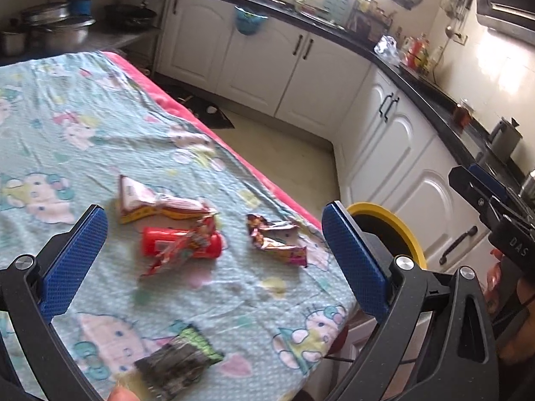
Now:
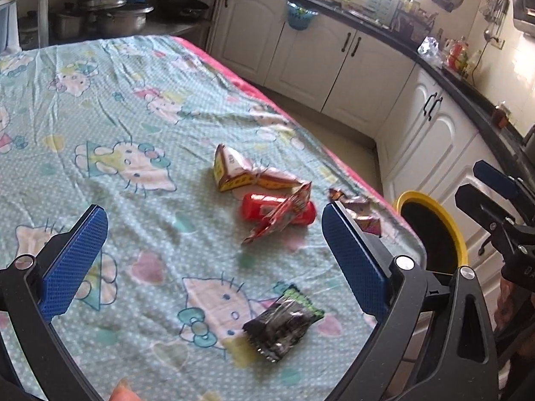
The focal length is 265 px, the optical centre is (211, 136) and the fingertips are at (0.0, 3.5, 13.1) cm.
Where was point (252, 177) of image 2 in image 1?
[154, 208]
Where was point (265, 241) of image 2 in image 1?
[165, 277]
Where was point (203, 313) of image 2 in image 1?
[97, 347]
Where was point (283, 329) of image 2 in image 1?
[174, 370]
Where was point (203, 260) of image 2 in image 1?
[98, 296]
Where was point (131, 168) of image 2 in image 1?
[37, 201]
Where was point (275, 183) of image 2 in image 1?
[180, 214]
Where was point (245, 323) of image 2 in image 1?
[135, 361]
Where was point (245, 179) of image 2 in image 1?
[147, 211]
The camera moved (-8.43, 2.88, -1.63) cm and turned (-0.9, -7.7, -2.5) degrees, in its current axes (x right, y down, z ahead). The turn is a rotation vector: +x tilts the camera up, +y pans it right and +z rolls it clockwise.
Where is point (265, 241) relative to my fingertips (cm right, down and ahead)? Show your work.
Same point in image 1: (165, 277)
Lens distortion: too large to triangulate
Depth ≈ 27.9 cm
Right of the camera ≈ 6.2 cm
Down from the camera ≈ 12.0 cm
From the fingertips = (right, down, depth) - fingertips = (6.2, 12.0, 27.9) - (0.0, 3.5, 13.1) = (6.2, 8.5, 14.8) cm
Between the fingers? no
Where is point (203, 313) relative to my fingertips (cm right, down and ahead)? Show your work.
Same point in image 1: (97, 347)
Lens distortion: too large to triangulate
Depth ≈ 20.1 cm
Right of the camera ≈ -0.7 cm
Down from the camera ≈ 16.1 cm
From the fingertips = (right, down, depth) - fingertips = (-0.7, 16.1, 20.1) - (0.0, 3.5, 13.1) = (-0.7, 12.6, 7.0) cm
Between the fingers? no
